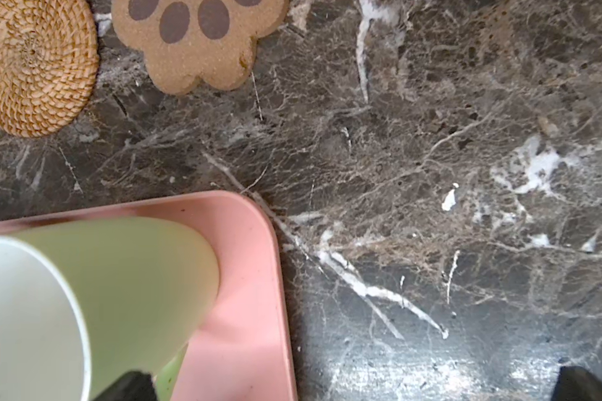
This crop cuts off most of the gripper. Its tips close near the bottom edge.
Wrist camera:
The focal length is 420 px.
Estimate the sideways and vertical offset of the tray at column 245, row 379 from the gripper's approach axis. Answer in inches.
Left by 2.5 inches, down by 5.3 inches

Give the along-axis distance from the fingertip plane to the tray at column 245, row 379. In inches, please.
Approx. 4.1 inches

